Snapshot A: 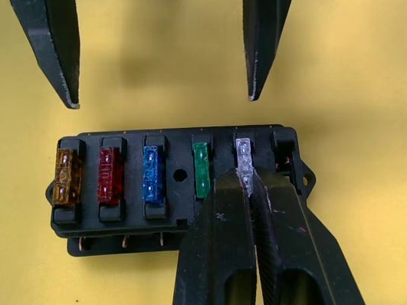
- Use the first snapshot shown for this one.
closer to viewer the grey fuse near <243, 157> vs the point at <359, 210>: grey fuse near <243, 157>
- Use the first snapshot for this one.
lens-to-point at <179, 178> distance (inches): 4.3
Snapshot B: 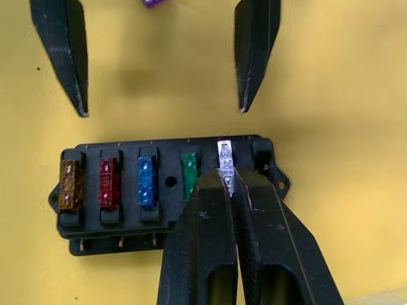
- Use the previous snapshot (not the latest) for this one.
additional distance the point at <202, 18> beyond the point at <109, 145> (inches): 1.9
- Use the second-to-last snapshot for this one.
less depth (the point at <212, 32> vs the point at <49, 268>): point at <49, 268>
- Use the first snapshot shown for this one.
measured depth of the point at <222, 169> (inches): 4.2
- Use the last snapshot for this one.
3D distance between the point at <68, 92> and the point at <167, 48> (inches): 2.6
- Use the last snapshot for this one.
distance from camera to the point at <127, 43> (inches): 6.3
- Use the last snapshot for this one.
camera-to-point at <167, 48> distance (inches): 6.4
